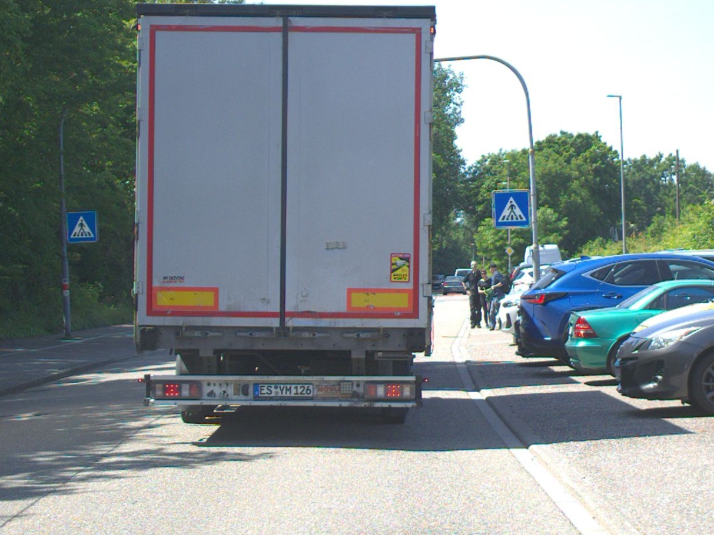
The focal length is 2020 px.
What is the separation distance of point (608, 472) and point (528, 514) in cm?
244

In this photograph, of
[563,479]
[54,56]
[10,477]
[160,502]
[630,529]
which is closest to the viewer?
[630,529]

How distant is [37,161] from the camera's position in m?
46.8

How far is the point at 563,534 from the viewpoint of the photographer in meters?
11.8

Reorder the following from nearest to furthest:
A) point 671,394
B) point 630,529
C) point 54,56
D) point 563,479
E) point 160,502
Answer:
point 630,529, point 160,502, point 563,479, point 671,394, point 54,56

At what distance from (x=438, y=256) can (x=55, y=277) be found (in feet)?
137

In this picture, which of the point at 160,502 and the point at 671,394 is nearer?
the point at 160,502

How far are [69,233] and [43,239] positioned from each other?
193 inches

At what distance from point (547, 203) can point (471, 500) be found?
29.5 metres

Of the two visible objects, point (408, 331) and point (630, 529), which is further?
point (408, 331)

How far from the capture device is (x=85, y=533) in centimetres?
1230

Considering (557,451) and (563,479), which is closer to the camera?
(563,479)

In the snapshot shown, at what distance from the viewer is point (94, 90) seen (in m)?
55.3

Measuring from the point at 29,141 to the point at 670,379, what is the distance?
3598 cm

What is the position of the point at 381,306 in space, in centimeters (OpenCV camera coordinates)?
(21, 32, 1686)

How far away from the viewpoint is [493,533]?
1189 cm

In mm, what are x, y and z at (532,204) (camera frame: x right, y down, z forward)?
(3781, -1352, 43290)

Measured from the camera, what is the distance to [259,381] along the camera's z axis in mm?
19714

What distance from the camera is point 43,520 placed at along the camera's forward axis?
13.1 m

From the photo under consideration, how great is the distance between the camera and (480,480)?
1521 centimetres

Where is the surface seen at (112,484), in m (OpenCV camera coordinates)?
(-1.85, 1.63, 15.28)

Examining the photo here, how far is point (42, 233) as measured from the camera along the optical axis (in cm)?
5496

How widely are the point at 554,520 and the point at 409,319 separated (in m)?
4.57
